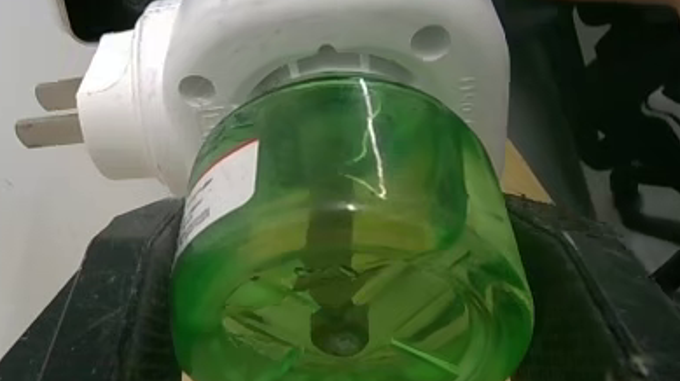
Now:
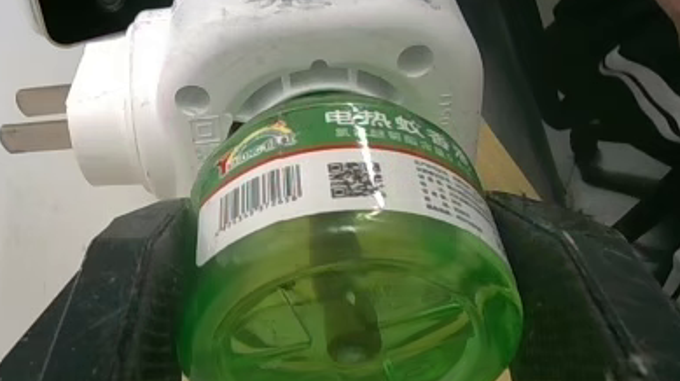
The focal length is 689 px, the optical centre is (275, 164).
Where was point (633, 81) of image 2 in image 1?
[677, 123]
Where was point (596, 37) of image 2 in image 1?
[639, 76]
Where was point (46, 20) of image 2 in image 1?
moved
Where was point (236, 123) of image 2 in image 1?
moved
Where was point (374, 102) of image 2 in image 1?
moved
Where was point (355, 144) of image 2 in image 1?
moved
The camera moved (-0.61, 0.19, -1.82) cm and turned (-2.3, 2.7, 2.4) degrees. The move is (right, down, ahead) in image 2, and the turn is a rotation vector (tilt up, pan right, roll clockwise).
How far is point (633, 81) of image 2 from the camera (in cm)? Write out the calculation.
Match in image 1: (677, 123)
Lens distortion: too large to triangulate
Estimated depth: about 85.6 cm
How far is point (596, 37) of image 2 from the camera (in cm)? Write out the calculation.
Match in image 1: (639, 76)
Lens distortion: small
Without the rotation = (639, 76) rotated by (2.3, -2.7, -2.4) degrees = (596, 36)
Disparity in y = 36 - 37 = -1 px, too small to triangulate
Estimated depth: about 90.8 cm
